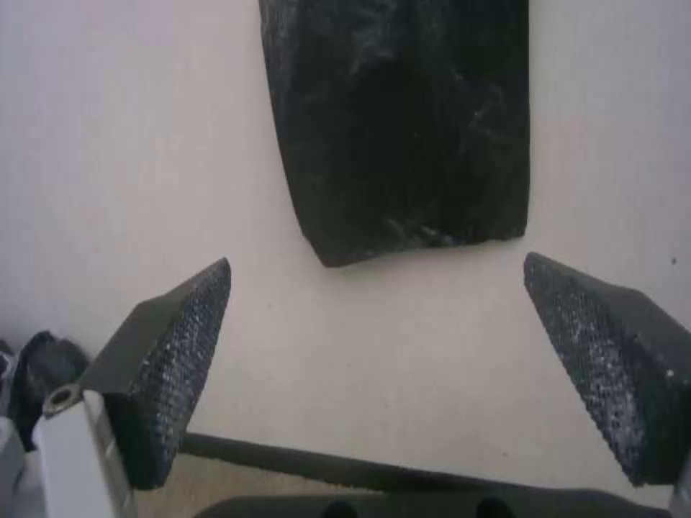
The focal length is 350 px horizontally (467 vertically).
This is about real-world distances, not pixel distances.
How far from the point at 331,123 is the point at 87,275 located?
56.7 centimetres

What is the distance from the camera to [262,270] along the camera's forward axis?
57.5 centimetres

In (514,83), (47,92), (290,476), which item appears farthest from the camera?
(290,476)

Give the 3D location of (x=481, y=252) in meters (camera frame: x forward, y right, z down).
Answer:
(0.463, 0.180, -0.007)

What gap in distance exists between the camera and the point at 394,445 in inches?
25.65

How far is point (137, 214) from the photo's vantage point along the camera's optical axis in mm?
584

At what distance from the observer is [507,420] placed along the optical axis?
0.561 metres

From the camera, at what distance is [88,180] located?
0.578 m

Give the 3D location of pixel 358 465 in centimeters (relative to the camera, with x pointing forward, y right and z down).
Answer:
(70.2, 2.5, 31.2)

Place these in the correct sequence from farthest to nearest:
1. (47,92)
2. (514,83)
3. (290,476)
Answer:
(290,476)
(47,92)
(514,83)

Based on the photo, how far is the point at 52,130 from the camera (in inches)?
21.85

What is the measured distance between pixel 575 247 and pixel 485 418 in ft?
0.852

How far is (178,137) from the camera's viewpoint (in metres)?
0.505

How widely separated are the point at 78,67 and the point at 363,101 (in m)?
0.416

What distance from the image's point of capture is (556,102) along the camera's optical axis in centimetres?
36.7

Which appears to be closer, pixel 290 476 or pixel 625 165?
pixel 625 165

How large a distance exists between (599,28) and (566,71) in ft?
0.118

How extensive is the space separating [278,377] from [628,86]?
1.963 ft

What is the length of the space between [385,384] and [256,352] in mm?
242

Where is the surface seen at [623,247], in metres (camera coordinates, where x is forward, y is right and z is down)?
(0.407, 0.326, -0.010)

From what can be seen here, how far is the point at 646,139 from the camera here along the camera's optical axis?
1.174 ft

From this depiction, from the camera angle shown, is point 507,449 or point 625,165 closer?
point 625,165
